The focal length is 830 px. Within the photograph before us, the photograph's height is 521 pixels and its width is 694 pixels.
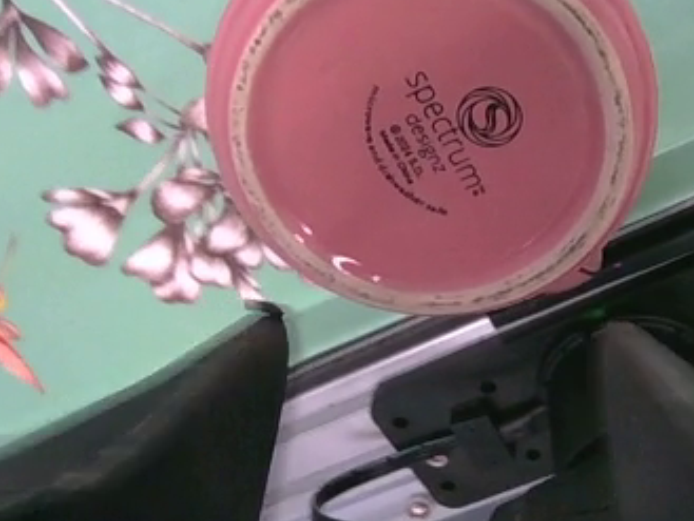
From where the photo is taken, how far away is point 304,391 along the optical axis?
1.125 feet

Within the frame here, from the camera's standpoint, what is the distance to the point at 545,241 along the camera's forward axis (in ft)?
0.522

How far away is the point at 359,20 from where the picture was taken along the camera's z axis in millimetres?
143

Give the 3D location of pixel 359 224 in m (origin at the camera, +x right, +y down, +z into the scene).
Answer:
(0.003, -0.007, 0.164)

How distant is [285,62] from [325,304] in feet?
0.575

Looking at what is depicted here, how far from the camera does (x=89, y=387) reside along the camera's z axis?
35.7 cm

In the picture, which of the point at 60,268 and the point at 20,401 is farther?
the point at 20,401

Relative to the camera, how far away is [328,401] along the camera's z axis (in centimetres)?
34.5

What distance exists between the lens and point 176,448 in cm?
9.6

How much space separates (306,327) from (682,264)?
0.142m

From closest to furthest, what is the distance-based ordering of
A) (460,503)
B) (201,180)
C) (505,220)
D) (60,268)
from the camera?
1. (505,220)
2. (201,180)
3. (60,268)
4. (460,503)

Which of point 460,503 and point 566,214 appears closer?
point 566,214

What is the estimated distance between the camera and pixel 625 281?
291 mm

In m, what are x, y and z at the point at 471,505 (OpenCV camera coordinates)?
(0.055, 0.107, 0.360)

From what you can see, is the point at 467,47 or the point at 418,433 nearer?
the point at 467,47

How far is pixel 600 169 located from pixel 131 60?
0.589 ft

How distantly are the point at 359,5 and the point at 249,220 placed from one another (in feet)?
0.163

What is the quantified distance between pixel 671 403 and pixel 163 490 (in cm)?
5.9

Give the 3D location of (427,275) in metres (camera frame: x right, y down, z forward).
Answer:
(0.016, 0.003, 0.167)

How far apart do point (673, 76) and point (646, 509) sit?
0.187 metres

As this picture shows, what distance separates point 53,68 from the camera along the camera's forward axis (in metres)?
0.284

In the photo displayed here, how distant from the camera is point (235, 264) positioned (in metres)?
0.314

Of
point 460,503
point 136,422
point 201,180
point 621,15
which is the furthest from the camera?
point 460,503
